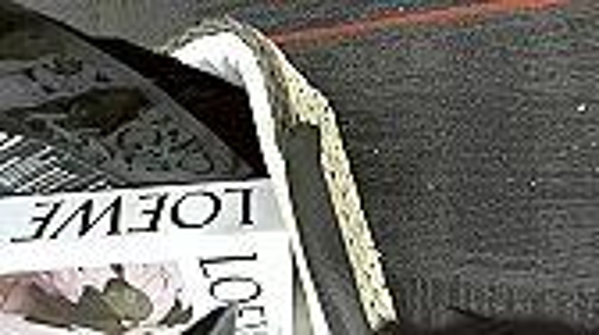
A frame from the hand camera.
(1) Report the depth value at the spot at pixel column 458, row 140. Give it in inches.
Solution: 11.4 in
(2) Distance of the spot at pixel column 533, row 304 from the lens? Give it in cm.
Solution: 26.4 cm
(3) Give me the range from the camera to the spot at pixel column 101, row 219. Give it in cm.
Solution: 17.4 cm
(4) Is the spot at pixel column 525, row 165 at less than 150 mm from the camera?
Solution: No
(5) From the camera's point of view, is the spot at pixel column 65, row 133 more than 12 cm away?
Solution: Yes
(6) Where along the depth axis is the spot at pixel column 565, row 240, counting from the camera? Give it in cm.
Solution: 25.9 cm
